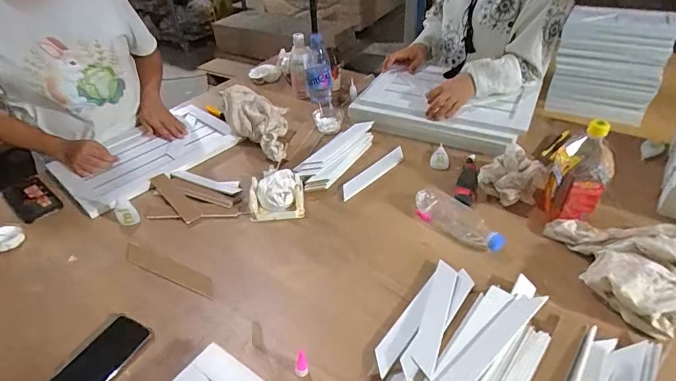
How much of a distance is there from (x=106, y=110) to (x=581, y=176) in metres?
1.086

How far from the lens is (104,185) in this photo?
957 millimetres

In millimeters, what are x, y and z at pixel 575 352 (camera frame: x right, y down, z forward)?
(331, 226, 566)

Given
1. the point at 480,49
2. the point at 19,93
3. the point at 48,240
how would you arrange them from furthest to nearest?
1. the point at 480,49
2. the point at 19,93
3. the point at 48,240

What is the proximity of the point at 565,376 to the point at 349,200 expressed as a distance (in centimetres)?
50.6

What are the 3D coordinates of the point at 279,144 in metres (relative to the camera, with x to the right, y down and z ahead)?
(-0.153, -0.120, 1.061)

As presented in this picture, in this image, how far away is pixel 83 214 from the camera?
888 millimetres

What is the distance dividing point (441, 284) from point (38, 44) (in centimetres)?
99.2

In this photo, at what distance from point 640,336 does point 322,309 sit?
480 millimetres

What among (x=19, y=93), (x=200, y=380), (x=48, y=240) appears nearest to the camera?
(x=200, y=380)

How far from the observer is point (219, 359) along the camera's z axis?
0.553 meters

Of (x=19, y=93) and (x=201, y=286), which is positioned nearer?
(x=201, y=286)

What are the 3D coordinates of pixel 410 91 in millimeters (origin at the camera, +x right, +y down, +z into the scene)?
(194, -265, 1086)

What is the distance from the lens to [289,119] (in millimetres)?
1130

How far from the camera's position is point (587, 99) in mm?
2052

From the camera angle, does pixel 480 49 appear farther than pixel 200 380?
Yes

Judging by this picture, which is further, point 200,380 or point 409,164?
point 409,164

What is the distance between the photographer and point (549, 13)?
0.987 metres

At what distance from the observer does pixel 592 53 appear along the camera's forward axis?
6.481 feet

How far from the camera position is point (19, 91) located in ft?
3.082

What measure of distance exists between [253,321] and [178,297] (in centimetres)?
14.6

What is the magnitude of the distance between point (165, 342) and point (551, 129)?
0.992 meters

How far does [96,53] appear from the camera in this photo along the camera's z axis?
96.8cm
